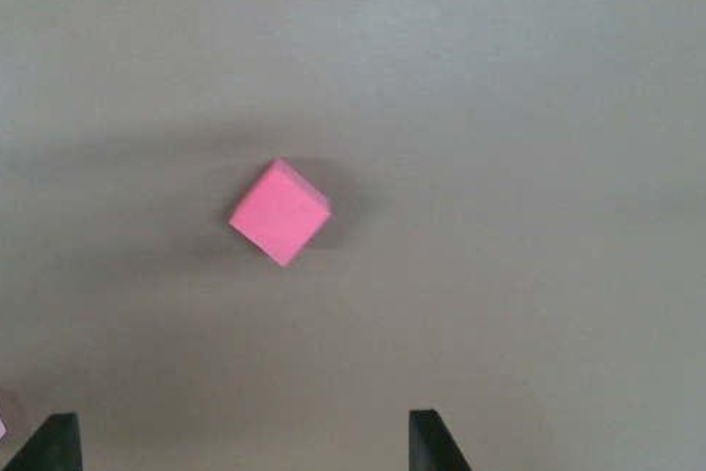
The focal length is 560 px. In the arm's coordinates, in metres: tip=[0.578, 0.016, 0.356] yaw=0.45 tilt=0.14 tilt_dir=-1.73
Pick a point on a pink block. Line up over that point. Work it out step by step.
Pink block: at (282, 213)
Spot straight below the gripper: (296, 203)
Error right in the picture ≈ -0.012 m
Error up in the picture ≈ -0.009 m
Picture right, in the arm's axes = (cos(yaw), sin(yaw)) = (cos(0.45), sin(0.45)) = (0.900, 0.435)
Picture up, in the arm's axes = (-sin(yaw), cos(yaw)) = (-0.435, 0.900)
Move = error right * picture right + error up * picture up = -0.012 * (0.900, 0.435) + (-0.009) * (-0.435, 0.900) = (-0.007, -0.013) m
Target = tip + move = (0.578, 0.016) + (-0.007, -0.013) = (0.571, 0.003) m
Distance to move = sqrt((-0.007)^2 + (-0.013)^2) = 0.015 m
Lined up already (within 0.02 m)? 0.015 < 0.02, so yes
